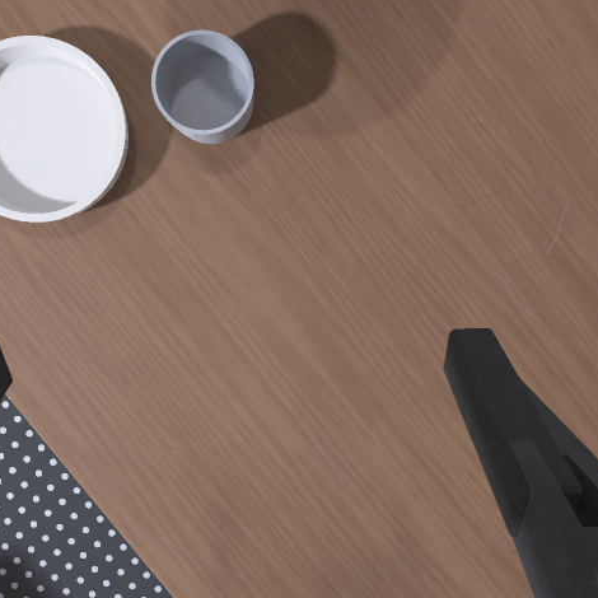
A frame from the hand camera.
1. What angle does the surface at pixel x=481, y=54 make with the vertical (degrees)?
90
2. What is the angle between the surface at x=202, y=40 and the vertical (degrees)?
4
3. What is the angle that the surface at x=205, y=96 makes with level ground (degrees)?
0
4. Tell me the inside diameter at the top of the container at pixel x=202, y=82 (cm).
4.0
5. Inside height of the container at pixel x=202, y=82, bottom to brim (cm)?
2.0
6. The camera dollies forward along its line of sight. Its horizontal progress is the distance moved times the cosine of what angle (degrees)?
86
